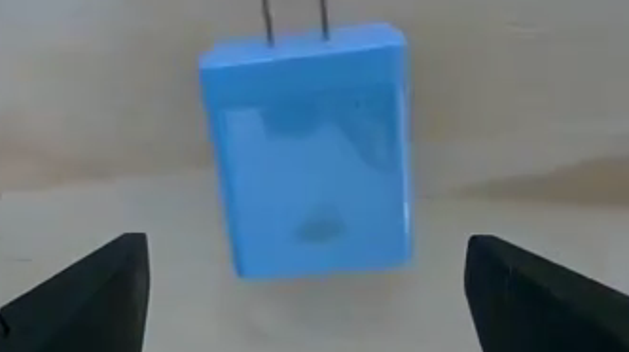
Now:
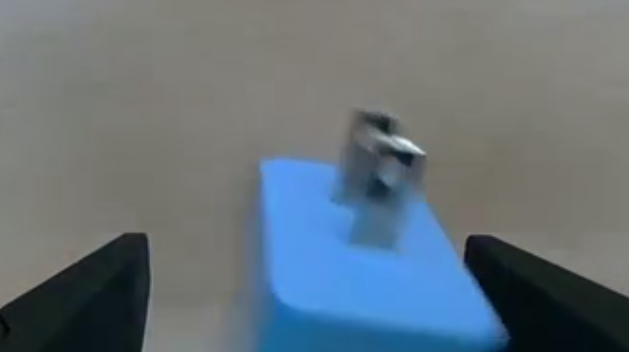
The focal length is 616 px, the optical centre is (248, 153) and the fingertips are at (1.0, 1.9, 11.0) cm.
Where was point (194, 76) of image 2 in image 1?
out of view
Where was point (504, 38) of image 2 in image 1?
out of view
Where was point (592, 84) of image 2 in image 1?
[491, 19]
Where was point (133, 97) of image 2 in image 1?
[182, 10]
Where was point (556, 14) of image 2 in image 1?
out of view
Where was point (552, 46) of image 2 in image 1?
out of view
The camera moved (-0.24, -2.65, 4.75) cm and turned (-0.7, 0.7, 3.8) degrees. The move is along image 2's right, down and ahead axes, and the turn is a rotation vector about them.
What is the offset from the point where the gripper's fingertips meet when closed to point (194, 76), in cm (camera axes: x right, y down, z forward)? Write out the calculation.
In image 1: out of view, so can't triangulate
Depth by eye: about 10.4 cm
Right of the camera = (x - centre x) * depth / focal length = (194 - 248) * 10.4 / 616 = -0.9 cm
Down from the camera = (y - centre y) * depth / focal length = (76 - 153) * 10.4 / 616 = -1.3 cm
Offset = (right, down, depth) - fingertips = (-0.9, -1.3, 10.4) - (1.0, 1.9, 11.0) = (-1.9, -3.2, -0.6) cm
Between the fingers? no
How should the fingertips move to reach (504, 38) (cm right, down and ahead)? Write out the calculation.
In image 1: out of view, so can't triangulate
Depth by eye: about 10.1 cm
Right of the camera = (x - centre x) * depth / focal length = (504 - 248) * 10.1 / 616 = 4.2 cm
Down from the camera = (y - centre y) * depth / focal length = (38 - 153) * 10.1 / 616 = -1.9 cm
Offset = (right, down, depth) - fingertips = (4.2, -1.9, 10.1) - (1.0, 1.9, 11.0) = (3.2, -3.8, -0.9) cm
Between the fingers? no
